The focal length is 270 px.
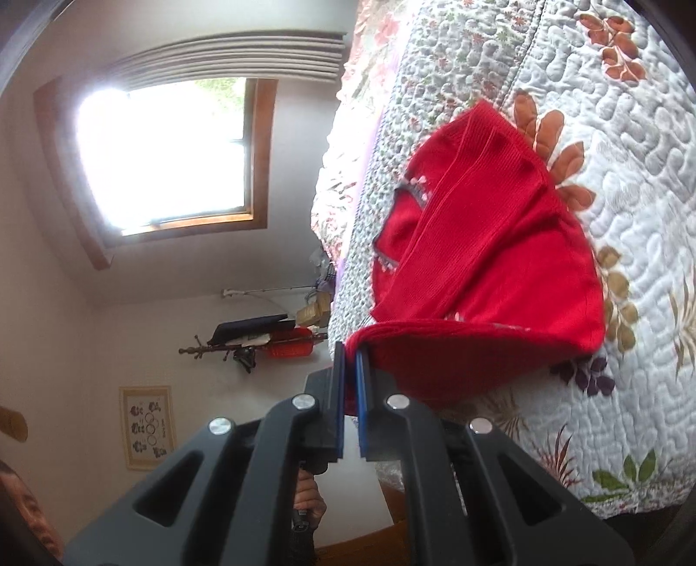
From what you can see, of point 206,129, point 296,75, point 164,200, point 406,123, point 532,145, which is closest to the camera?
point 532,145

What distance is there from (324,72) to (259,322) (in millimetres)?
2012

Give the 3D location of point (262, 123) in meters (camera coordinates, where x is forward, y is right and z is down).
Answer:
(1.569, -0.621, -1.145)

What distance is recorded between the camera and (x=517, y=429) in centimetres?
27.1

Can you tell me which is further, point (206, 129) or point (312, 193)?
point (312, 193)

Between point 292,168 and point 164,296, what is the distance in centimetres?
214.7

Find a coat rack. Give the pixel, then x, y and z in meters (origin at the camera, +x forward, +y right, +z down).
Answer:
[217, 348], at (2.219, -1.234, 0.591)

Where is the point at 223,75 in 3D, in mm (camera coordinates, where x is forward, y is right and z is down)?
(1070, -745, -1231)

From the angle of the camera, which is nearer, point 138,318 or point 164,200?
point 164,200

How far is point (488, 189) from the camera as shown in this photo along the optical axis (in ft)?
0.874

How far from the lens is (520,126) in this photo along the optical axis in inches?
8.28

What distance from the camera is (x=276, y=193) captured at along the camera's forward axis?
2.100 m

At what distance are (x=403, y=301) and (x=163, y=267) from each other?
2756 mm

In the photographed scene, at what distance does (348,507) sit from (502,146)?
293.7 cm

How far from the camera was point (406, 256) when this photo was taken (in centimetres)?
45.0

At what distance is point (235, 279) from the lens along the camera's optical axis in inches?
109.68

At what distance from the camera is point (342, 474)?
215.2cm

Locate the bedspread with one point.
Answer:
(630, 173)

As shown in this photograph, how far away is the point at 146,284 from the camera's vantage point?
2371 millimetres
